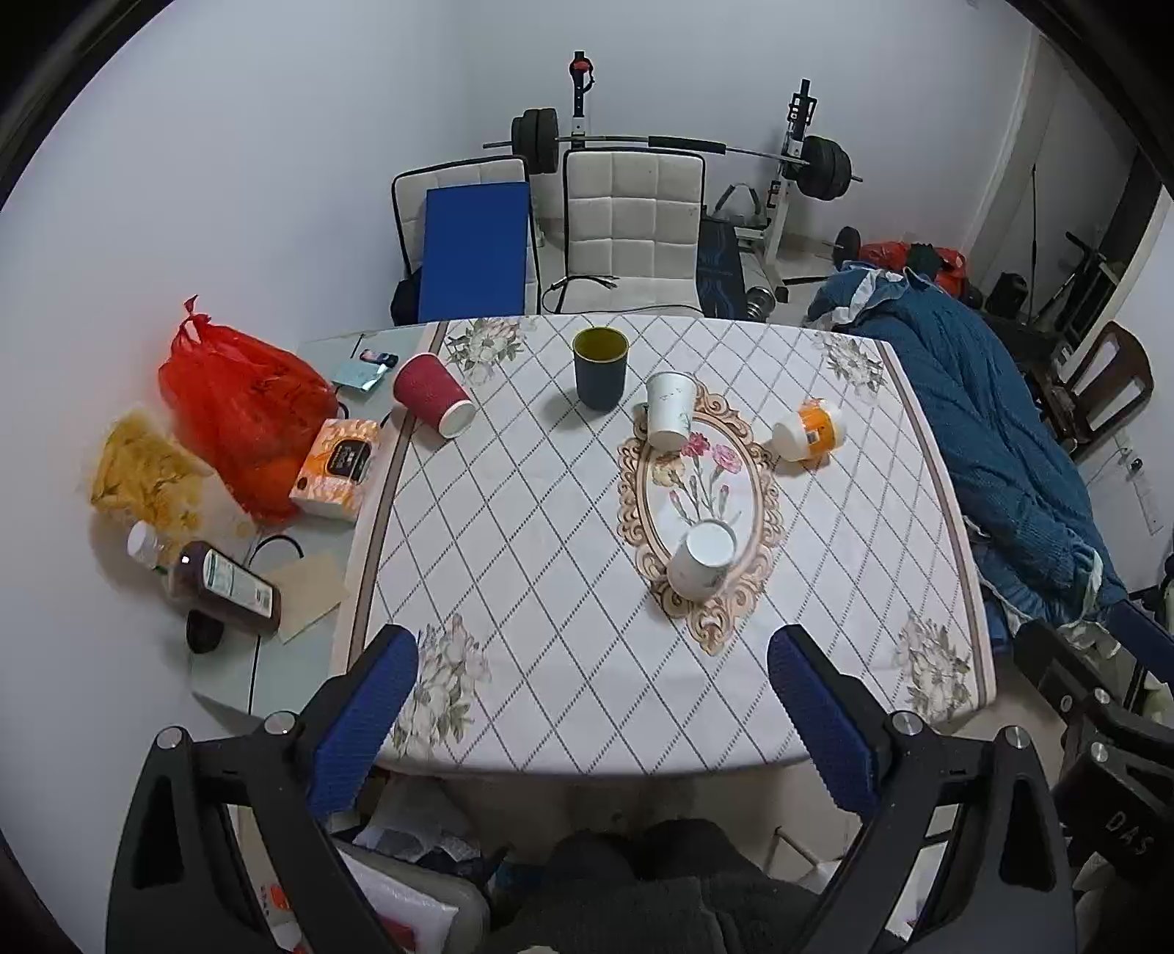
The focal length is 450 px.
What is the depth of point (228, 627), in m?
0.47
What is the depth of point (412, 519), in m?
0.56
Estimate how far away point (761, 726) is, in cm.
42.7
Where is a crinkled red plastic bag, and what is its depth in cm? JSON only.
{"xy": [250, 405], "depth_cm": 47.7}
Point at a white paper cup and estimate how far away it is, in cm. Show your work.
Pixel: (670, 389)
Edges: (671, 371), (671, 452)
Span in pixels = 452 - 371 = 81 px
Actual span ≈ 10.8 cm
Depth = focal length · actual span / span in pixels = 450 · 10.8 / 81 = 60.0 cm
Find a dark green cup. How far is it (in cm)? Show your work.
Pixel: (601, 349)
Edges: (600, 326), (600, 411)
Span in pixels = 411 - 326 = 85 px
Actual span ≈ 11.9 cm
Depth = focal length · actual span / span in pixels = 450 · 11.9 / 85 = 63.0 cm
